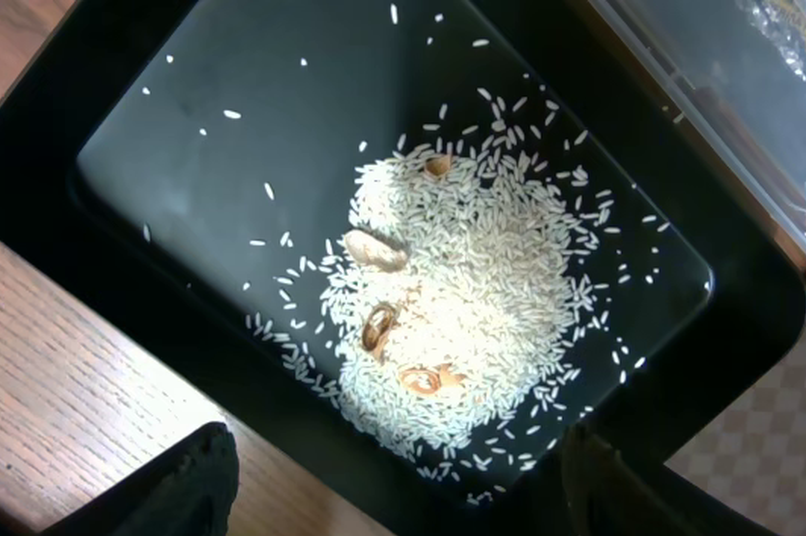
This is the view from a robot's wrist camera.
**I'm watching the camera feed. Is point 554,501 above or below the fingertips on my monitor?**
In the image, point 554,501 is below the fingertips.

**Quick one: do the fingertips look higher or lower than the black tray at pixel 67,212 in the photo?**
The fingertips are lower in the photo.

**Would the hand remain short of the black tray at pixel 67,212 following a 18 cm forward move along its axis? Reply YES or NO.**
NO

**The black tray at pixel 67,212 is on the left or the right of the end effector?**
From the hand's current position, the black tray at pixel 67,212 is to the left.

